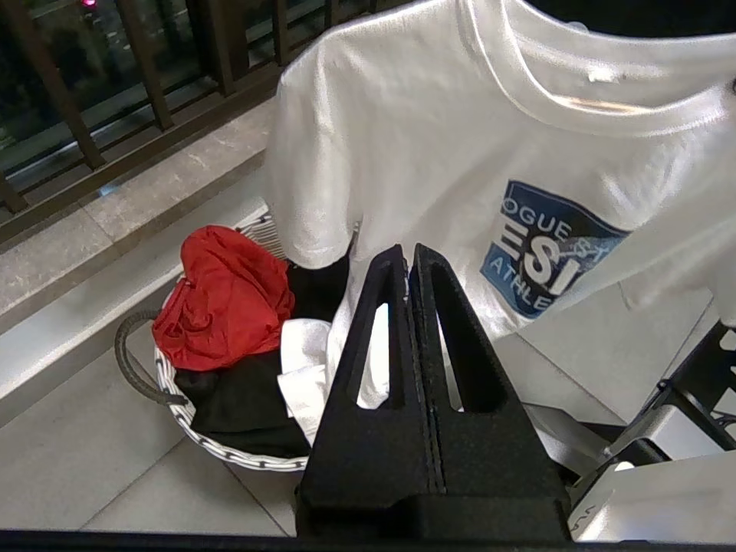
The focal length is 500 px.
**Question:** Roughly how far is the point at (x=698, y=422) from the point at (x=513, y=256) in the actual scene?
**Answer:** 25.3cm

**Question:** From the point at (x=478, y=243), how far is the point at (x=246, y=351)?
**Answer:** 34.4cm

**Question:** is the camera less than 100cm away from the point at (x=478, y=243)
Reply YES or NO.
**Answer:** YES

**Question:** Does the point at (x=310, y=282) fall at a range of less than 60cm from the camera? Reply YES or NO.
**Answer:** NO

